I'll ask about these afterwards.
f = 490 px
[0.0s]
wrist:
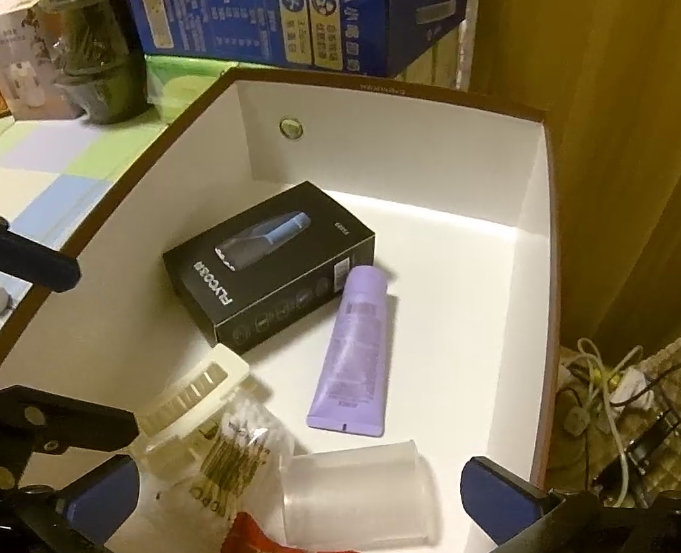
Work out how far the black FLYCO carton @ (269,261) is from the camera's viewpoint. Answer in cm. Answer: Approx. 32.2 cm.
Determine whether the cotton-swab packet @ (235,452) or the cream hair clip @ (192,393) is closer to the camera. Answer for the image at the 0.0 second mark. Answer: The cotton-swab packet.
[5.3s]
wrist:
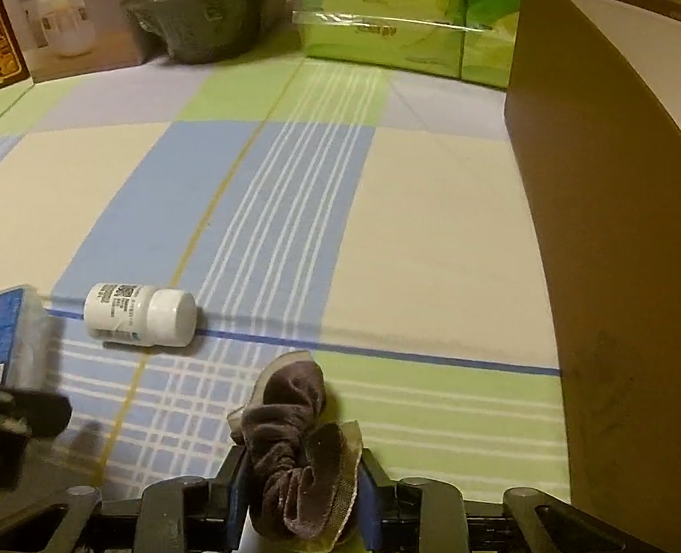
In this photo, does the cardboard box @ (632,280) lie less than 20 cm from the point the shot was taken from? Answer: Yes.
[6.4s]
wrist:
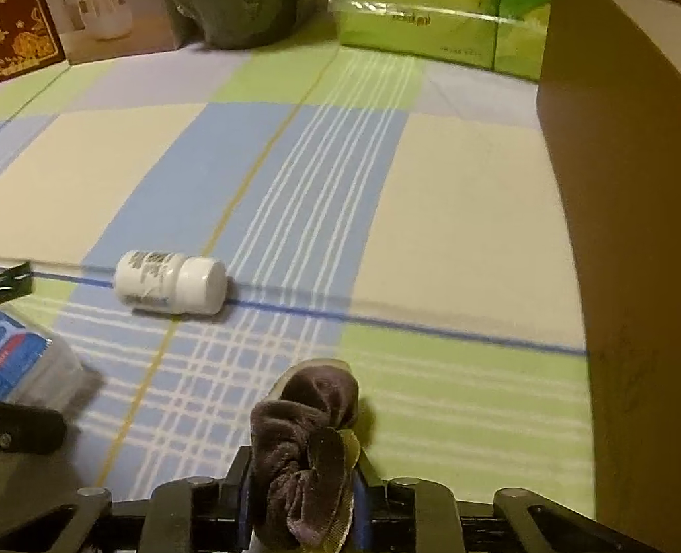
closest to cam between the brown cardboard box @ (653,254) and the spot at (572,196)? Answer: The brown cardboard box @ (653,254).
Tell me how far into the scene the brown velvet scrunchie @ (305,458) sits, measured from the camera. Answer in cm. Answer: Approx. 12.1 cm.
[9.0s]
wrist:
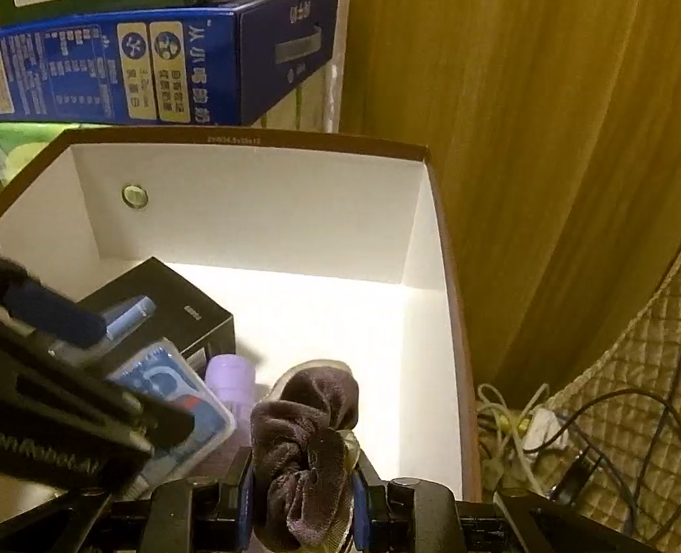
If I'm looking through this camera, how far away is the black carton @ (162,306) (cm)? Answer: Approx. 27.5 cm.
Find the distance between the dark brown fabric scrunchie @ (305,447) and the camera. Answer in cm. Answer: Approx. 12.1 cm.
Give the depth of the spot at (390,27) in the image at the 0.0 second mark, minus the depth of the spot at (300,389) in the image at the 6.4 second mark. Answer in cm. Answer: 20.7 cm.
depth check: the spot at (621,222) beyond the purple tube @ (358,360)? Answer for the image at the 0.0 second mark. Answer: Yes.
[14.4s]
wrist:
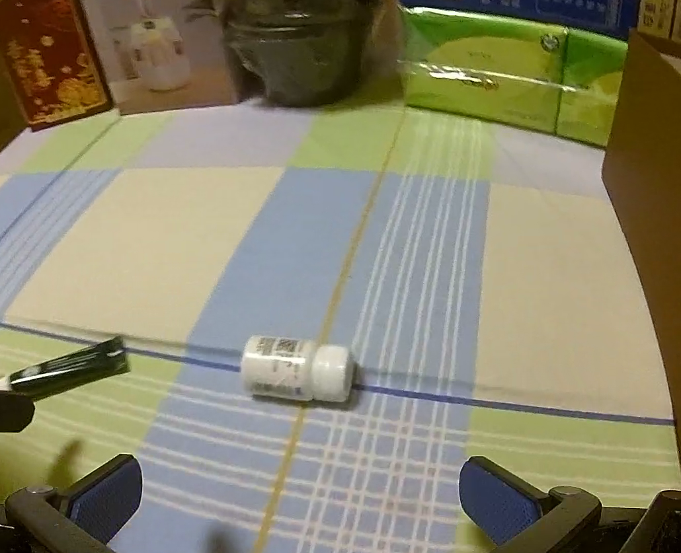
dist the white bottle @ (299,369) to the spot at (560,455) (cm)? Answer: Approx. 12.3 cm.
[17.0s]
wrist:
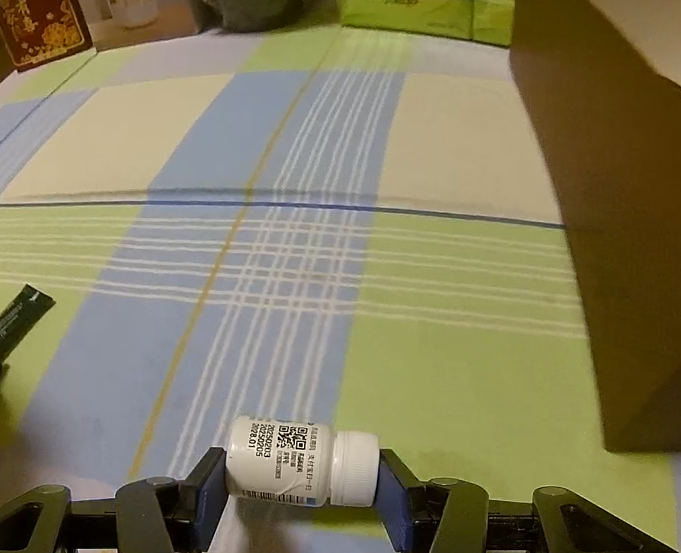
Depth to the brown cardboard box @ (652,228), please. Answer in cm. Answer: Approx. 15.1 cm.
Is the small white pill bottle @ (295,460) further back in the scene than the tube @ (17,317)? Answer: No.
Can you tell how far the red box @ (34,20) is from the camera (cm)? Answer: Approx. 45.7 cm.
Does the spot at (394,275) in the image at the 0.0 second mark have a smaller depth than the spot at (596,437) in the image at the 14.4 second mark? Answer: No.
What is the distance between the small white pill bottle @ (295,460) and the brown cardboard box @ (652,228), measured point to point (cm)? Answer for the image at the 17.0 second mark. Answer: Approx. 14.3 cm.
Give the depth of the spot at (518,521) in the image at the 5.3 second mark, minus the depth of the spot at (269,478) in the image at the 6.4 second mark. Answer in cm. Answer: -4.1 cm.
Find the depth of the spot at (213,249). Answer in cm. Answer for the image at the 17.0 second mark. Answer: Approx. 26.4 cm.
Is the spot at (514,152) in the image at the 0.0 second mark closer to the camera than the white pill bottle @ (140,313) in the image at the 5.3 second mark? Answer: No.
